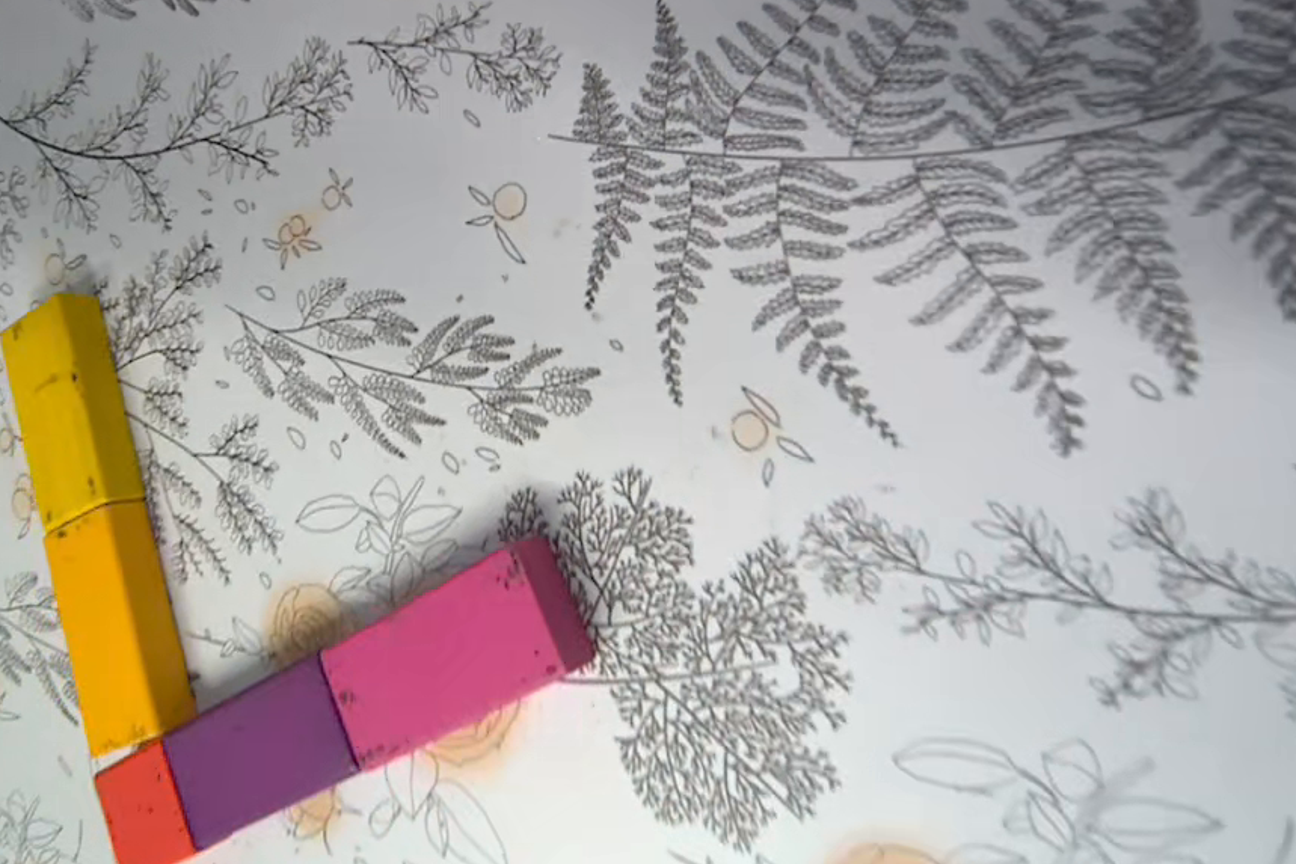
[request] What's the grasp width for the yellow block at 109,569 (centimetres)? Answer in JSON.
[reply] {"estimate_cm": 3.1}
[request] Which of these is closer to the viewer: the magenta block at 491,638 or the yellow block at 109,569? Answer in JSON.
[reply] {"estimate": "magenta block"}
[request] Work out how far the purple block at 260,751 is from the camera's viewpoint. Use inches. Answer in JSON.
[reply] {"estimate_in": 9.8}
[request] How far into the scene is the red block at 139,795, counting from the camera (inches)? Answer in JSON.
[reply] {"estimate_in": 10.6}
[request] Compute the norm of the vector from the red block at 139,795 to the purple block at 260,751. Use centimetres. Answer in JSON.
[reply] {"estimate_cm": 4.6}
